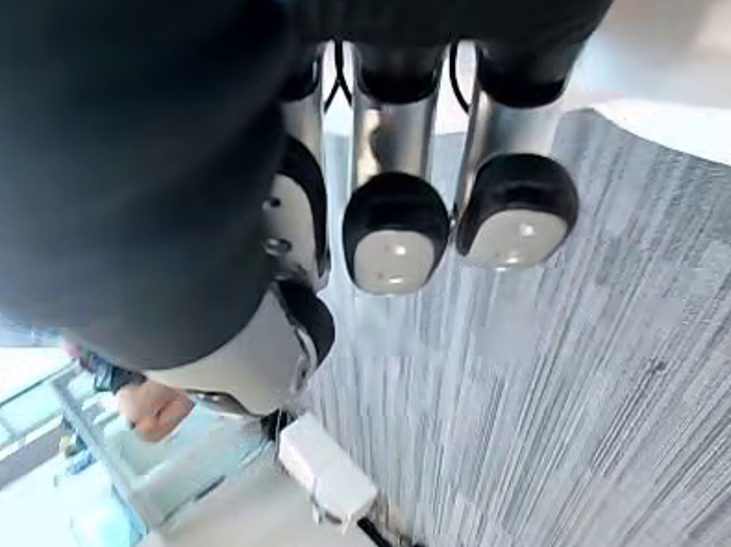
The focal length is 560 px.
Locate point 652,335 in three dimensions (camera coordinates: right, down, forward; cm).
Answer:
(46.0, 10.2, 91.2)

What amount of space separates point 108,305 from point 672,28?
17.3 centimetres

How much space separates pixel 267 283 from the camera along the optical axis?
0.337 ft

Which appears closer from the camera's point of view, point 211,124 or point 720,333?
point 211,124

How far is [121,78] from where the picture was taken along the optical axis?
5.6 centimetres

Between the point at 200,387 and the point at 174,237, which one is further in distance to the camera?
the point at 200,387

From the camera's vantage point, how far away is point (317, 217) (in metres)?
0.117

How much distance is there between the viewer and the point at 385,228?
0.108 metres

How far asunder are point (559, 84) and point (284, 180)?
0.167 feet

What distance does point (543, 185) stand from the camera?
0.350ft

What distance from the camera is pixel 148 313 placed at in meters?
0.080

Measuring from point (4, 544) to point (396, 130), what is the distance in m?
2.357

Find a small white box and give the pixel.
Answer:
[330, 470]

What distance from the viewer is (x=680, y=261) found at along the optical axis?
85.3cm

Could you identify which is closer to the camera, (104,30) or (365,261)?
(104,30)

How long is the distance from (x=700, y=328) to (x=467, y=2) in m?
0.936

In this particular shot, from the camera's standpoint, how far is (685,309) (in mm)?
866

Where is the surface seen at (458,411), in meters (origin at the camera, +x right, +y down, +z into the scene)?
(0.230, 0.343, 1.365)
